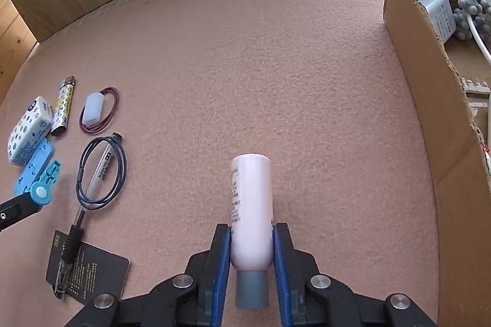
The width of the tube at (250, 171) is 0.7 inches.
